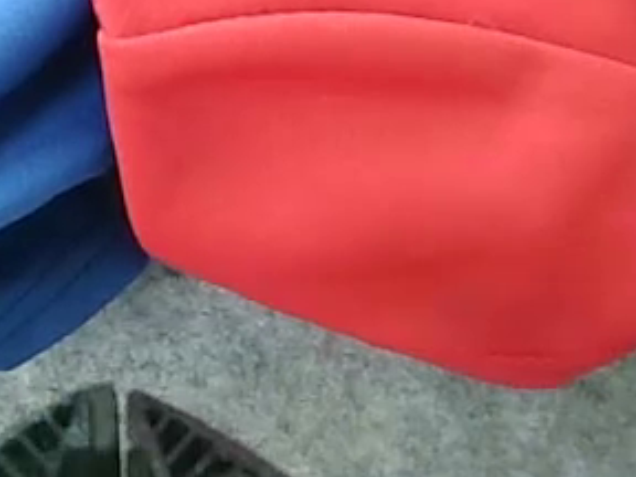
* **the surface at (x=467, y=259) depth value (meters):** 0.169
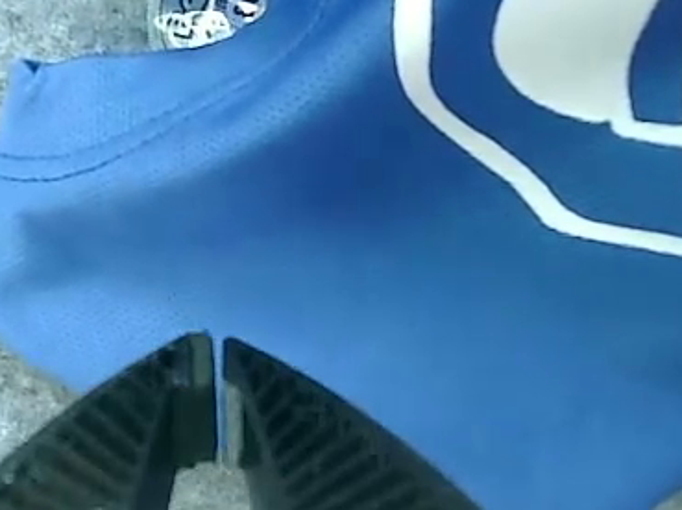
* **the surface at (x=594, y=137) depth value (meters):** 0.141
